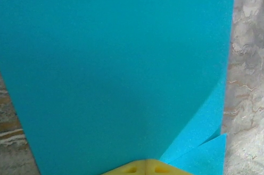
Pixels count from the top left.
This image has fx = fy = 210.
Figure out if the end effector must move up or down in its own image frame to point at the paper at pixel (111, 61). up
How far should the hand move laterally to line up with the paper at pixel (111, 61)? 0.011 metres to the left
